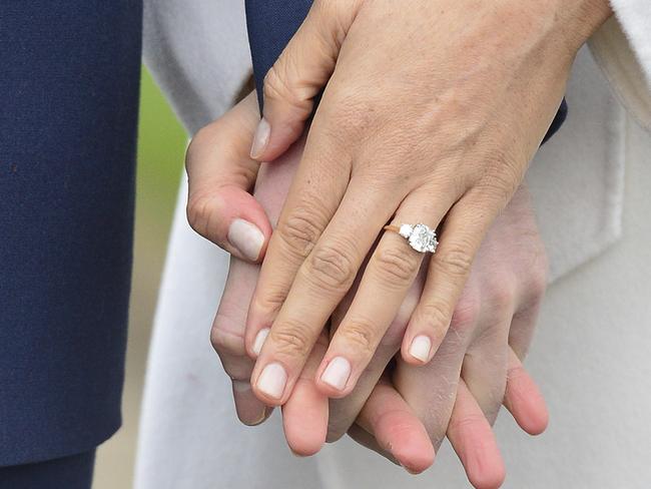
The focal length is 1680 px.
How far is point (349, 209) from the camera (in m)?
0.576
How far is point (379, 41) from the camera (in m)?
0.579
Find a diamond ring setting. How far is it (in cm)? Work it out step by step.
Position in the image: (417, 236)
Endpoints: (386, 225), (438, 245)
Size in the image = sqrt((438 - 386)**2 + (245 - 225)**2) = 56 px
Physical size ~ 1.9 cm
Distance = focal length * physical size / size in the image = 1680 * 1.9 / 56 = 57.0 cm
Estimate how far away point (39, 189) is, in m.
0.598
